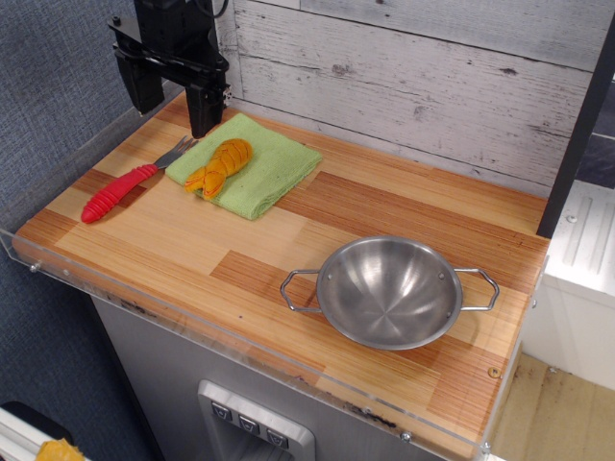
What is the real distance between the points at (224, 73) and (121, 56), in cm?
7.8
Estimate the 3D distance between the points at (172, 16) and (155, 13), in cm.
1.1
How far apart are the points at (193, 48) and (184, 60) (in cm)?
1.5
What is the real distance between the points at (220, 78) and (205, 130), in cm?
4.6
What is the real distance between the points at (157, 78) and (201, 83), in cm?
7.0
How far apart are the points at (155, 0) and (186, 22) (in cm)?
3.4
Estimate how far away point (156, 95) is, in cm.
46.1
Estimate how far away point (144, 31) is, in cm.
39.4
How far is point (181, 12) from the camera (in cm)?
38.5
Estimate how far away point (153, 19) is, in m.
0.382
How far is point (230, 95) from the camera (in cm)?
41.2
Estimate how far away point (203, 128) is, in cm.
42.7
